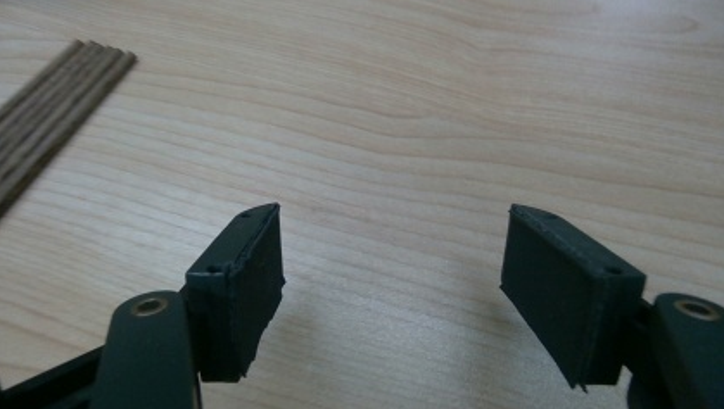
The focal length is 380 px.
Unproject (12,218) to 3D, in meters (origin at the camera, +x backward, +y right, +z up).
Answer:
(-0.132, -0.124, -0.005)

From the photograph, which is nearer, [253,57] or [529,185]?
[529,185]

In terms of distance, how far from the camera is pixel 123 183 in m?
0.138

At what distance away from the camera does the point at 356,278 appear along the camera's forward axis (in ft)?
0.386

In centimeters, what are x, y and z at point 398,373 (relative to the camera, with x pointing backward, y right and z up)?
(-10.4, 1.0, -4.7)

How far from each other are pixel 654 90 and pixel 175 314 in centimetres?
18.8

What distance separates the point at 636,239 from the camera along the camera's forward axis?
12.1cm

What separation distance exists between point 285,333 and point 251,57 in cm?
12.4

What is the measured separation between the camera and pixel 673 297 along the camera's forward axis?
6.4 cm

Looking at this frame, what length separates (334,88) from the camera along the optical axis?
0.159 metres

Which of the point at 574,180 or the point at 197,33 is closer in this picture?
the point at 574,180

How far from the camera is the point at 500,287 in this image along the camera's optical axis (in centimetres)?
11.4

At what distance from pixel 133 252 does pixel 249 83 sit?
0.083 meters

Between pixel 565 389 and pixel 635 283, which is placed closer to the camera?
pixel 635 283

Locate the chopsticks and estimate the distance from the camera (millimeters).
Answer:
(47,119), 149 millimeters

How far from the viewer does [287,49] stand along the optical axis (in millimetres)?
172

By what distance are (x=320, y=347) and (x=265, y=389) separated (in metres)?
0.018

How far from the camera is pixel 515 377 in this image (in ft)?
0.337
